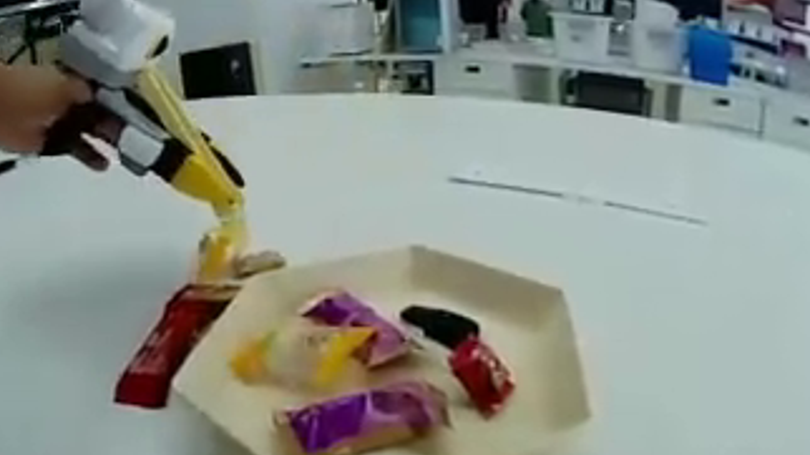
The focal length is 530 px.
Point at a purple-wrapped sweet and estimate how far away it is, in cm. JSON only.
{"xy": [388, 416], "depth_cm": 23.6}
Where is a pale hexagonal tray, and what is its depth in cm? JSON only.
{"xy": [521, 315], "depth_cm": 31.6}
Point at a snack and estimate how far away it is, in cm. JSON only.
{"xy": [303, 358], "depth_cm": 28.0}
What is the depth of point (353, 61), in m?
2.59
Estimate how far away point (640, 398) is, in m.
0.26
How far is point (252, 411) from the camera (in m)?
0.27
